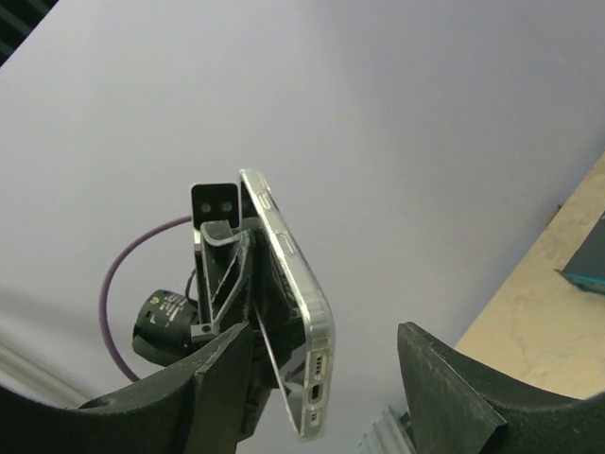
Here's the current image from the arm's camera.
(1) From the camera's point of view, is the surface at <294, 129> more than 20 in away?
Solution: yes
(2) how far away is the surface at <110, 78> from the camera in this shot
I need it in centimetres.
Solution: about 71.0 cm
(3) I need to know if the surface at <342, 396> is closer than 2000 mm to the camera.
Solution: yes
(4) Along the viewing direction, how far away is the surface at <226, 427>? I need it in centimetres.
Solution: about 10.1 cm
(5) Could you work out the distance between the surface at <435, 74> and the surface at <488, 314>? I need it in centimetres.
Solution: about 45.3 cm
